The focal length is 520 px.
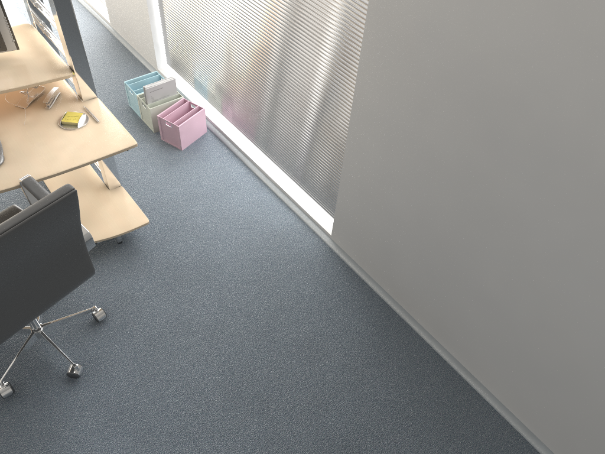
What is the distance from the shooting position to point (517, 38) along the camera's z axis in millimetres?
1533

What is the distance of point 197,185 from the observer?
3202mm

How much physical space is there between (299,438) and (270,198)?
1.44m

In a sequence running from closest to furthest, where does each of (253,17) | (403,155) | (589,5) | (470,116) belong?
(589,5), (470,116), (403,155), (253,17)

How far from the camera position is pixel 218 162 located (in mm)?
3350

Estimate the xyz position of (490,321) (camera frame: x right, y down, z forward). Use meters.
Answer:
(0.78, 0.39, 2.18)

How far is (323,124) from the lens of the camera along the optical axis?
8.66 ft

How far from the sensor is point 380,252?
2.61 meters

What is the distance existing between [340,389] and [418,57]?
1.47 metres

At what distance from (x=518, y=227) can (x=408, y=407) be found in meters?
1.00

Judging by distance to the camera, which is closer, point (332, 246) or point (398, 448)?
point (398, 448)

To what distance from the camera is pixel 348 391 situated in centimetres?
239

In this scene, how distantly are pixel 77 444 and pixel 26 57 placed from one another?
68.5 inches

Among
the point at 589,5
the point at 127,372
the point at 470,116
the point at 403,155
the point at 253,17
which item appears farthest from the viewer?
the point at 253,17

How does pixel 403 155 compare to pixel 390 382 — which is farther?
pixel 390 382

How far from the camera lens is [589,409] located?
1960 mm

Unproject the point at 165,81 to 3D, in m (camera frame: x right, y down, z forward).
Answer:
(-0.89, -0.94, 3.38)

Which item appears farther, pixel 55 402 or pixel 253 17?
pixel 253 17

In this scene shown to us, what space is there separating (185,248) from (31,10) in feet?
4.55

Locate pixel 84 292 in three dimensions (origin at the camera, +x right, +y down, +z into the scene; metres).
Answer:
(-1.10, 0.33, 2.65)

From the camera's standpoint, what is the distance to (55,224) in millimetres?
1728

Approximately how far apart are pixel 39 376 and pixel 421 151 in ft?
6.34

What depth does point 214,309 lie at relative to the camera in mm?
2634
